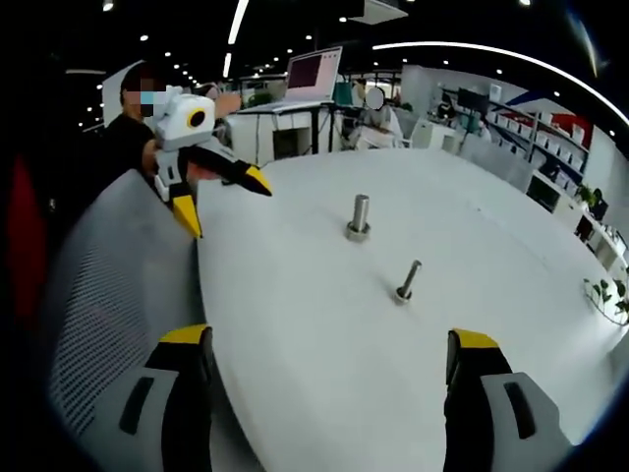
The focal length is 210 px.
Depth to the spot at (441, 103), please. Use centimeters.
272.6
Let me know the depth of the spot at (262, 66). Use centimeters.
315.4
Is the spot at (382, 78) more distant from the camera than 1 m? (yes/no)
Yes
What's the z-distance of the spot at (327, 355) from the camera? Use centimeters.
17.1
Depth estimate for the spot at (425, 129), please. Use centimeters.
256.9
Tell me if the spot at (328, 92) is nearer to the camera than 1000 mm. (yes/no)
Yes
